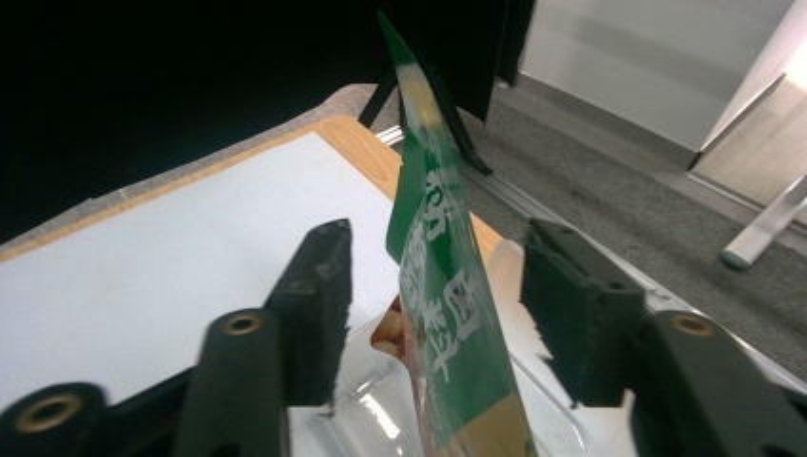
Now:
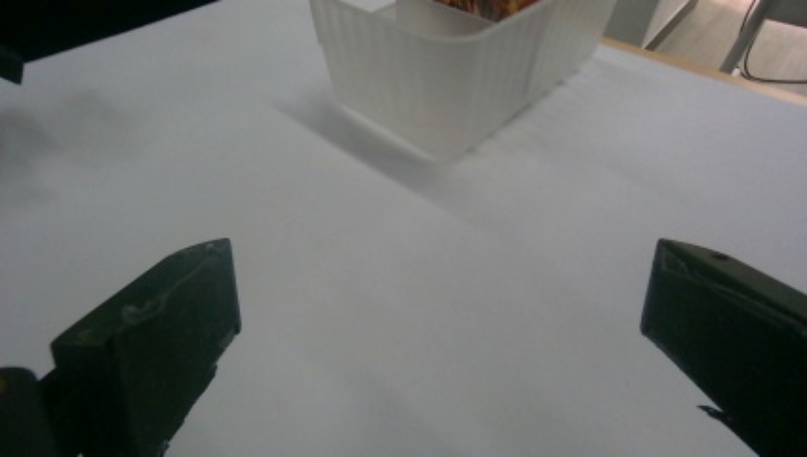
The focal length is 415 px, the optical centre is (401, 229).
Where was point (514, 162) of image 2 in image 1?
out of view
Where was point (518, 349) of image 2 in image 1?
out of view
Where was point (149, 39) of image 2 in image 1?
[46, 275]
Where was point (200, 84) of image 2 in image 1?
hidden
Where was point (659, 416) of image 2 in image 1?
out of view
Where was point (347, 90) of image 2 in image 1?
out of view
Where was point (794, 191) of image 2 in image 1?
out of view
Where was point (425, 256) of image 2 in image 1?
out of view
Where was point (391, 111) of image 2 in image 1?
out of view
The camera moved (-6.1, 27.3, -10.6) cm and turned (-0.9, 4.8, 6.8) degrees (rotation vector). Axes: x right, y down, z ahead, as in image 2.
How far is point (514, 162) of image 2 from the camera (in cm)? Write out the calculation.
Match in image 1: out of view, so can't triangulate
Depth ≈ 28.6 cm
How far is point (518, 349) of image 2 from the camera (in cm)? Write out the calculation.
Match in image 1: out of view, so can't triangulate
Depth ≈ 19.8 cm
